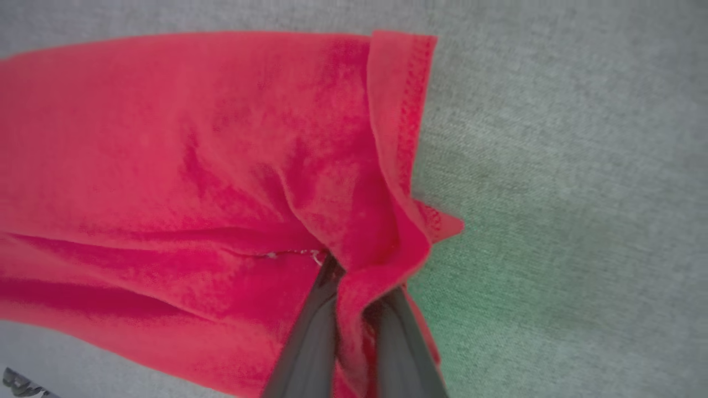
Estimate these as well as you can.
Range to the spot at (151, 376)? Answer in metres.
0.141 metres
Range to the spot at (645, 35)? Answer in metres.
0.087 metres
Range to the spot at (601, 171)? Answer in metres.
0.093 metres
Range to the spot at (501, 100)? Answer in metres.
0.094 metres
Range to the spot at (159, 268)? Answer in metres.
0.121 metres
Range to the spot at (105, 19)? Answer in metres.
0.109 metres
